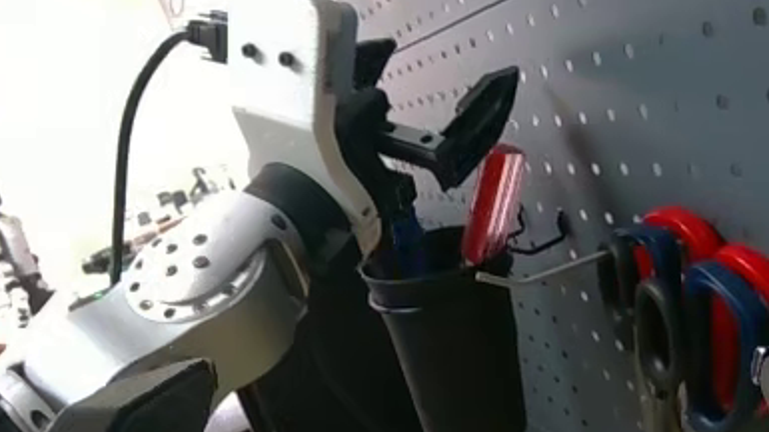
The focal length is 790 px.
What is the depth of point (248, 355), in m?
0.290
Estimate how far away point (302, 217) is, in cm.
30.4
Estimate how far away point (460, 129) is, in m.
0.340
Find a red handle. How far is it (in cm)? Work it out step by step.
Position in the image: (492, 205)
Edges: (481, 264), (512, 146)
Size in the image = √((512 − 481)² + (264 − 146)²) = 122 px
True size ≈ 5.9 cm
Depth = focal length × true size / size in the image = 790 × 5.9 / 122 = 38.2 cm
